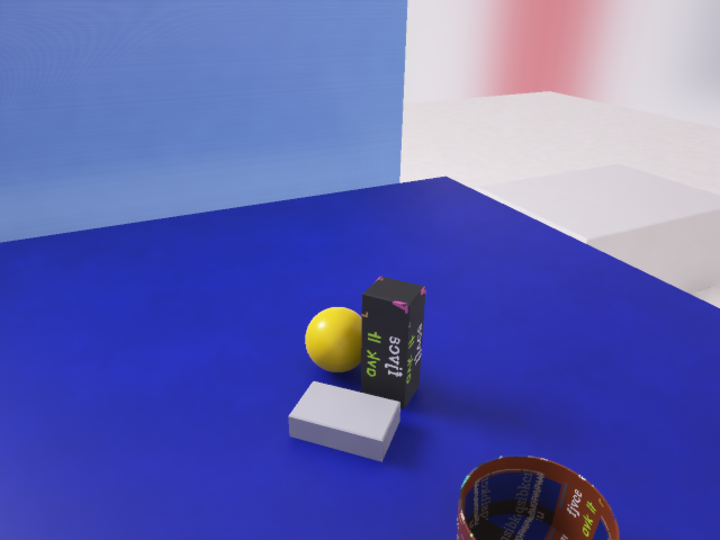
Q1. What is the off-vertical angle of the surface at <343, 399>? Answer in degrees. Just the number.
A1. 90

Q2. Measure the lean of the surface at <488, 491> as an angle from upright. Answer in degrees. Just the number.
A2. 5

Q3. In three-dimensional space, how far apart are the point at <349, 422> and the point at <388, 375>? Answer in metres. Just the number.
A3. 0.041

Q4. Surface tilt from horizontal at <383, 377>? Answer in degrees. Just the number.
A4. 90

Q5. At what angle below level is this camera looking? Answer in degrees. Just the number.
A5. 27

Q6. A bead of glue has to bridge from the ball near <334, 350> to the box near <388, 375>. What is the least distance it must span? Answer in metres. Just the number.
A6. 0.006

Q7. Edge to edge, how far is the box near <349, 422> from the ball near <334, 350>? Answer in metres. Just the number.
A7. 0.018

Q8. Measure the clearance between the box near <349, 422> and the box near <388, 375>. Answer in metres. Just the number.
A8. 0.011

